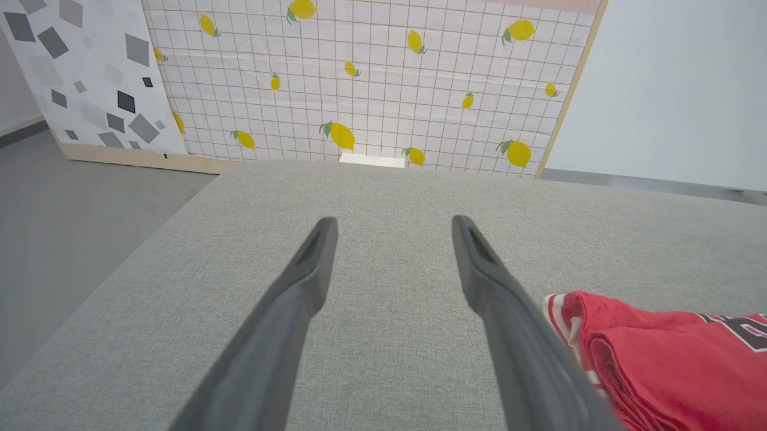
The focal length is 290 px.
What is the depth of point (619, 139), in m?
1.106
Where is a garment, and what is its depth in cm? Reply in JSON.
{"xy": [675, 363], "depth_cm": 19.1}
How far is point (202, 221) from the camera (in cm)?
35.7
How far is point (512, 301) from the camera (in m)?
0.071
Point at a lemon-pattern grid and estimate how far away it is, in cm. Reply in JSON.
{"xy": [424, 81], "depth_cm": 87.4}
